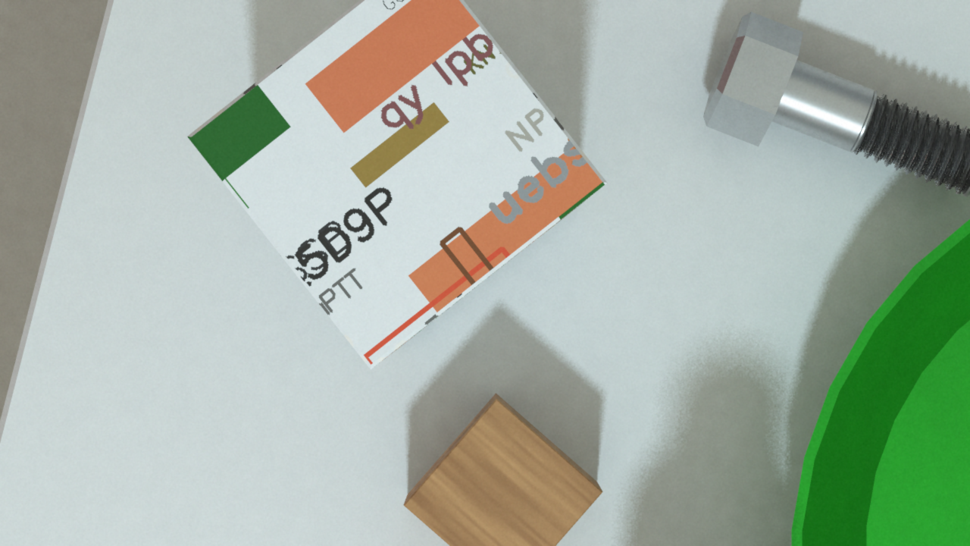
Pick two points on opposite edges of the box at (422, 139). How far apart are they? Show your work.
Physical size ≈ 6.8 cm
Edges: (279, 253), (515, 66)
Apparent size = √((515 − 279)² + (253 − 66)²) = 301 px
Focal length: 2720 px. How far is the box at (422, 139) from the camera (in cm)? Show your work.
Depth = focal length × physical size / apparent size = 2720 × 6.8 / 301 = 61.4 cm
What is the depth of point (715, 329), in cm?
81.2
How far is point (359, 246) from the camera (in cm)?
61.8
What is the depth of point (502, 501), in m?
0.771
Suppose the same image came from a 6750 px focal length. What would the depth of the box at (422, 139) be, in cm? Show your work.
Depth = focal length × physical size / apparent size = 6750 × 6.8 / 301 = 152.5 cm
